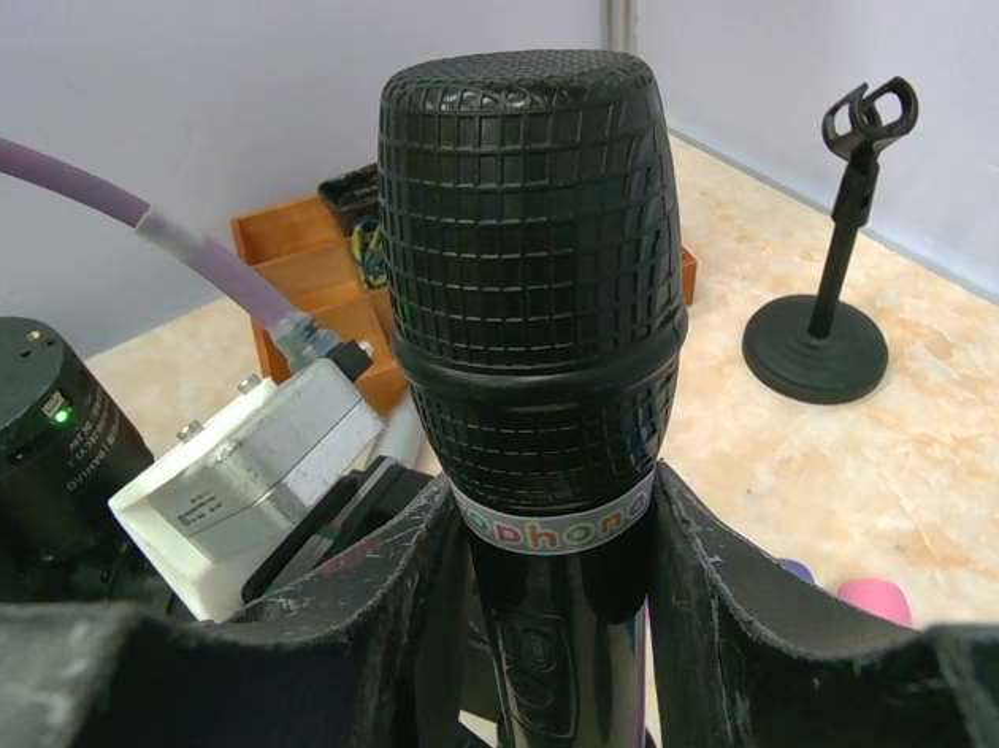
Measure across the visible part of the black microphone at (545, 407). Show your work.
True size ~ 3.5 cm
Edges: (423, 419), (672, 396)
Apparent size = sqrt((672 - 423)**2 + (419 - 396)**2) = 250 px
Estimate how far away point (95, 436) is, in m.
0.20
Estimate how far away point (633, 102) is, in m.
0.07
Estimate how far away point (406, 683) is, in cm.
7.5
